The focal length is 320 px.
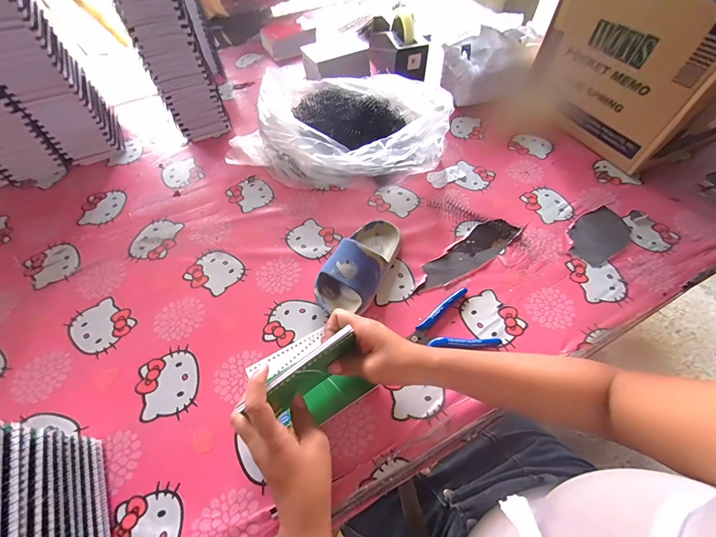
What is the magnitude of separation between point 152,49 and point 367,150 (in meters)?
0.396

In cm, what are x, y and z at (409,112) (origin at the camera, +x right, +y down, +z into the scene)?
(10.7, -32.2, 66.1)

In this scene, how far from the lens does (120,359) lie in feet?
1.380

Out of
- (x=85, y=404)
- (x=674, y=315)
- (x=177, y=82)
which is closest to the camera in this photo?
(x=85, y=404)

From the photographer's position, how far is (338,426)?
374mm

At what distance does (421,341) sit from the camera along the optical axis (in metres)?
0.419

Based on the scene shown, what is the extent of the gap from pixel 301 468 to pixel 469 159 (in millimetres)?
591

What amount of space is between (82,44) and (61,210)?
1.212 m

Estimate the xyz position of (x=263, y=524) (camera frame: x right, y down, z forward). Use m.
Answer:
(-0.095, 0.258, 0.323)

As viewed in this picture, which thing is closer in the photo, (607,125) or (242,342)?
(242,342)

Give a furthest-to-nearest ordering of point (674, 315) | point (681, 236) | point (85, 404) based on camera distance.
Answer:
point (674, 315) > point (681, 236) > point (85, 404)

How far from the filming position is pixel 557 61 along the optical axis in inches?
24.32

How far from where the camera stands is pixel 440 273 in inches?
19.13

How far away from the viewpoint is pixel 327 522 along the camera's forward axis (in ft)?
0.905

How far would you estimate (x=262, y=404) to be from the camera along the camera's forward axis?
0.286 metres

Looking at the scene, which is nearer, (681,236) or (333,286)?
(333,286)

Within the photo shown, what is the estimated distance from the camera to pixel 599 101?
23.25 inches

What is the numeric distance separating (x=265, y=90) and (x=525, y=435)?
0.720m

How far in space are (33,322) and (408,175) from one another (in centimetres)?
61.7

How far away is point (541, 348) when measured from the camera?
16.37 inches

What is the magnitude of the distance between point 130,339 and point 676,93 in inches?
34.11

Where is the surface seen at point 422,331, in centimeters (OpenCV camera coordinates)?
(8.5, 8.4, 42.5)
